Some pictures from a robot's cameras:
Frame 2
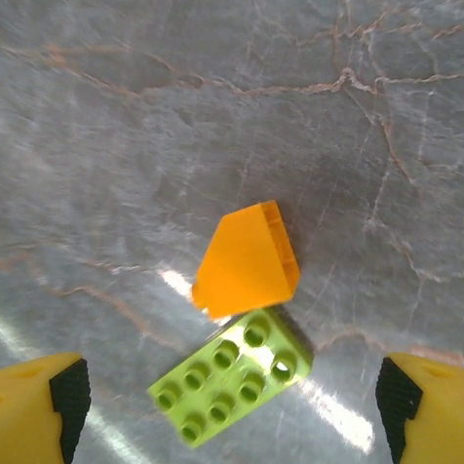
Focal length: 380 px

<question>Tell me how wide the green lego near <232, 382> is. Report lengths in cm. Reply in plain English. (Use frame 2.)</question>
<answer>The real width of the green lego near <232, 382> is roughly 3.2 cm.</answer>
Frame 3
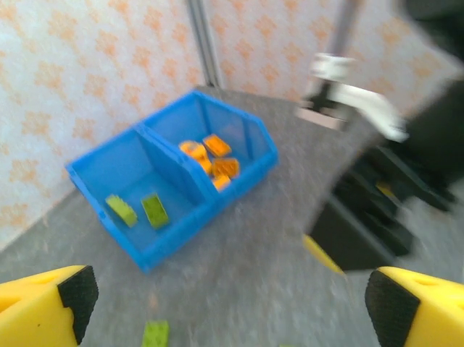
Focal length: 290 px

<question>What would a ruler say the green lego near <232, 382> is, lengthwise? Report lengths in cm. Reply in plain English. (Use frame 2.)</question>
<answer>In the real world, the longest dimension of the green lego near <232, 382> is about 6.5 cm.</answer>
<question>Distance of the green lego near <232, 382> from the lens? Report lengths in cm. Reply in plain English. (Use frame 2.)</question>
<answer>The distance from the camera to the green lego near <232, 382> is 14.9 cm.</answer>
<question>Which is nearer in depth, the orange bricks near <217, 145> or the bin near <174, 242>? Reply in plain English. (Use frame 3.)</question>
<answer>Comparing the orange bricks near <217, 145> with the bin near <174, 242>, the nearer to the camera is the bin.</answer>
